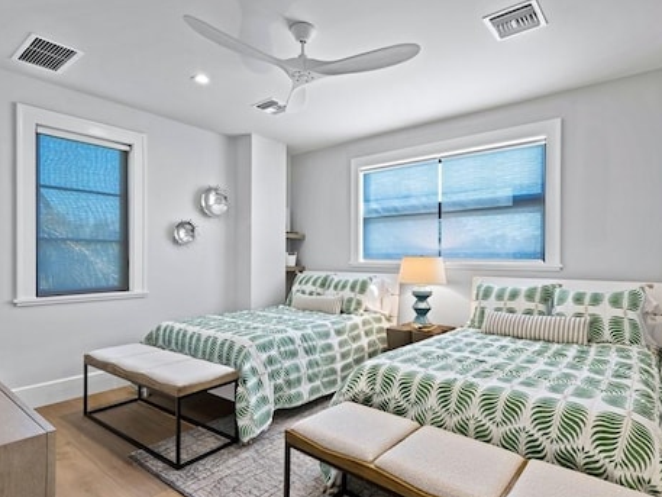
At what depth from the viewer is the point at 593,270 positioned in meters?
3.03

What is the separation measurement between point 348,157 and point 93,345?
3264 millimetres

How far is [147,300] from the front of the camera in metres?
3.98

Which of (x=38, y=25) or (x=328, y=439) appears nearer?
(x=328, y=439)

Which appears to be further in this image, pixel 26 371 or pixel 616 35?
pixel 26 371

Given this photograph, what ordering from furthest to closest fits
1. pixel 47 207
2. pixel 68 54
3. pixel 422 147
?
pixel 422 147 > pixel 47 207 > pixel 68 54

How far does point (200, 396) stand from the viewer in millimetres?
3499

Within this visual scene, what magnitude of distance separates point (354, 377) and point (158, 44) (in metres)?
2.46

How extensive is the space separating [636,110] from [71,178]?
184 inches

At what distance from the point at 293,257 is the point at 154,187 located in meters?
1.84

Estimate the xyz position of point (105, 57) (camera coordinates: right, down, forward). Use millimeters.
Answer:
(-1560, -1329, 2884)

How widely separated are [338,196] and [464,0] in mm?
2931

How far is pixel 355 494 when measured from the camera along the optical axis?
6.49 ft

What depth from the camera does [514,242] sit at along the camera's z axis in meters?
3.51

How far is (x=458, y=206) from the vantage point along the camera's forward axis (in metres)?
3.87

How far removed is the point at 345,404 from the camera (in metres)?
1.96

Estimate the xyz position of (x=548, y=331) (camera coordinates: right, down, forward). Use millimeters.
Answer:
(1528, 580, 2608)

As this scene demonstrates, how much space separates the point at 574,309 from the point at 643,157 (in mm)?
1298

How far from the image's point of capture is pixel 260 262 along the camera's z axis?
15.4 ft

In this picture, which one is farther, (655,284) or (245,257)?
(245,257)

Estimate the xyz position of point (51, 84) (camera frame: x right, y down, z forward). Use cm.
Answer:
(-225, -133, 339)

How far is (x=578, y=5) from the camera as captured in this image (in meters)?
2.09

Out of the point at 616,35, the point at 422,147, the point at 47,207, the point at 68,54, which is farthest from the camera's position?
the point at 422,147
